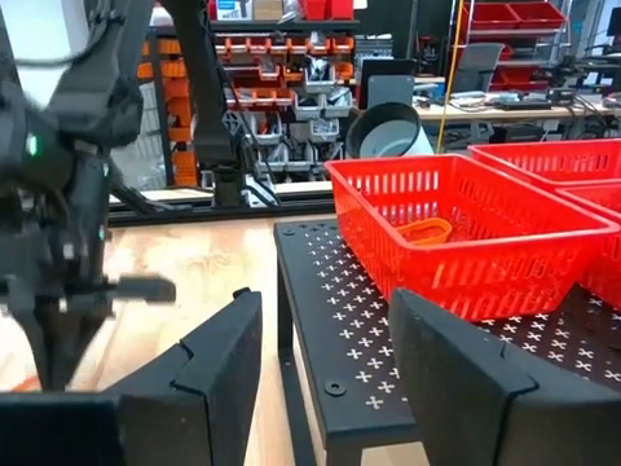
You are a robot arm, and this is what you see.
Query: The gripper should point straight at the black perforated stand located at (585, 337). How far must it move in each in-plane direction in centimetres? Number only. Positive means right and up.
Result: 14.4, -6.8
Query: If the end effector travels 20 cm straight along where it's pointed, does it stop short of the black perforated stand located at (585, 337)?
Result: no
